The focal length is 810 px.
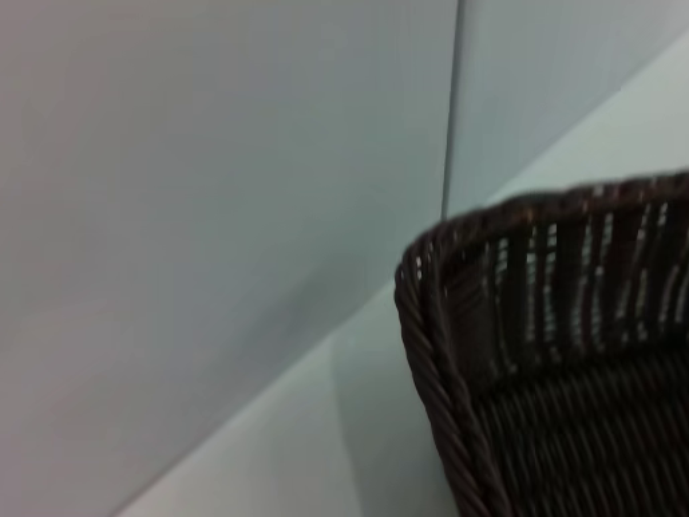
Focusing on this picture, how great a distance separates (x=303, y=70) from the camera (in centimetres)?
28.6

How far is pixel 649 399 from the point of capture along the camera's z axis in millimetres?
424

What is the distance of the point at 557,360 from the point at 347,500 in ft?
0.453

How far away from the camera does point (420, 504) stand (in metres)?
0.373

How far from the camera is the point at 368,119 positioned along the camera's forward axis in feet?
1.096

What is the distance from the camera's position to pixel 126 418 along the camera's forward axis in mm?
337

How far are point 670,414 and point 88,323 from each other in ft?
0.960

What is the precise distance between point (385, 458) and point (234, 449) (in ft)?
0.237

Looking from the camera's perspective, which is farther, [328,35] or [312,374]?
[312,374]

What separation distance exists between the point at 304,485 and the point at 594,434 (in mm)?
148

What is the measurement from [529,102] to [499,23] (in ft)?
0.282

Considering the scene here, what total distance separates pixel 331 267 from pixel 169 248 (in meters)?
0.110

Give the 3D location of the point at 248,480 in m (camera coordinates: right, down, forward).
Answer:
(-0.045, 0.103, 0.383)

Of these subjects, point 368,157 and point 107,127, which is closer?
point 107,127

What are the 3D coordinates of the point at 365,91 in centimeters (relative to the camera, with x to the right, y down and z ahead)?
(0.8, -6.6, 32.1)

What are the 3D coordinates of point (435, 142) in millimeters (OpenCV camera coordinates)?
(44, -56, 390)

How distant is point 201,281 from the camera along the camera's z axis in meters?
0.318

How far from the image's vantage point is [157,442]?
1.199 feet

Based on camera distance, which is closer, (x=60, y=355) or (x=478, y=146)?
(x=60, y=355)

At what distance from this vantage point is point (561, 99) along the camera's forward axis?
0.485m

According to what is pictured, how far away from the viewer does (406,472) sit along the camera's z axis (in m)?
0.382
